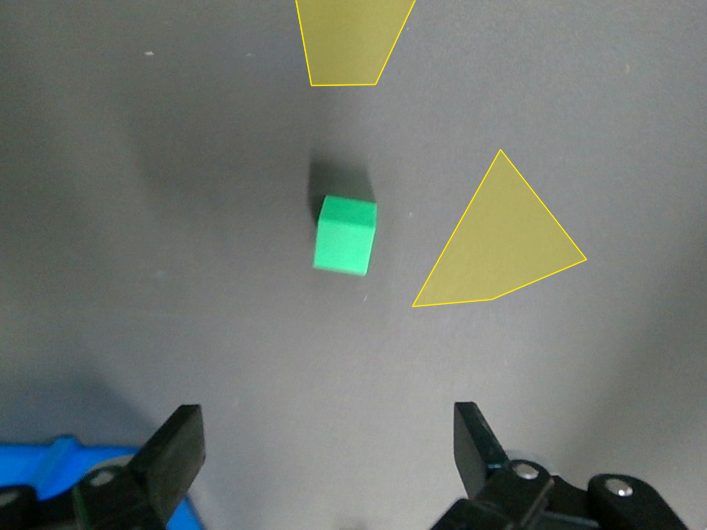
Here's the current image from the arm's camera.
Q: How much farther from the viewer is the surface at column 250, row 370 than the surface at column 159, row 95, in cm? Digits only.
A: 12.9
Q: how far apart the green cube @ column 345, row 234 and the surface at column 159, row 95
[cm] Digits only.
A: 13.8
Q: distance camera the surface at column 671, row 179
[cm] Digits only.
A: 26.2
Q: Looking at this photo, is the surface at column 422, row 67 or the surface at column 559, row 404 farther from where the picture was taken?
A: surface at column 559, row 404
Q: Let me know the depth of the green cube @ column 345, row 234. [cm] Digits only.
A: 25.9
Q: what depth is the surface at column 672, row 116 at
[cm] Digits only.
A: 24.2
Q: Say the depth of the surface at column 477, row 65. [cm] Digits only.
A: 23.4
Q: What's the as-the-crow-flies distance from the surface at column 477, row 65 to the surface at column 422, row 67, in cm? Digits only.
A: 3.0
